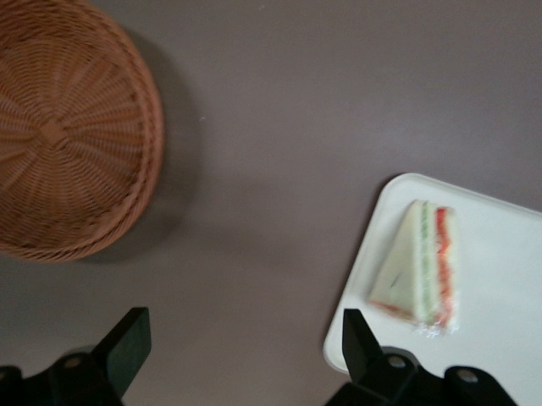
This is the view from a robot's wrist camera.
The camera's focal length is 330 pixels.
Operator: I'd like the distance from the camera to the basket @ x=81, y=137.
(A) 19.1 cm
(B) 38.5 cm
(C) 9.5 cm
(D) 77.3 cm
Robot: B
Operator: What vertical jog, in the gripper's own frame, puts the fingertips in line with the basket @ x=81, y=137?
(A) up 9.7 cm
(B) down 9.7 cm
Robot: A
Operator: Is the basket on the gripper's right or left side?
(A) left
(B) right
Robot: A
